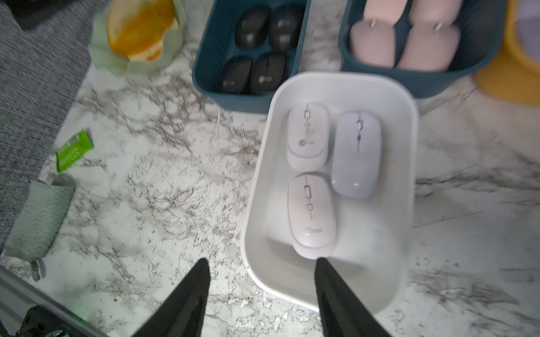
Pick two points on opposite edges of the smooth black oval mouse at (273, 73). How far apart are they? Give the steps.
Real size ≈ 5.4 cm
Opposite edges: (251, 72), (285, 74)
Apparent size = sqrt((285 - 251)^2 + (74 - 72)^2) = 34 px
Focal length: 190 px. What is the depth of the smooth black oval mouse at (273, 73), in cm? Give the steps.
Depth = focal length * real size / apparent size = 190 * 5.4 / 34 = 30.2 cm
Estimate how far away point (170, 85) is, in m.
0.400
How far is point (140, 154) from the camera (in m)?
0.372
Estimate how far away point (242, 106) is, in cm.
30.2
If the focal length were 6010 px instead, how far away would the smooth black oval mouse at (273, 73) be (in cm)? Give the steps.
Depth = focal length * real size / apparent size = 6010 * 5.4 / 34 = 954.5 cm
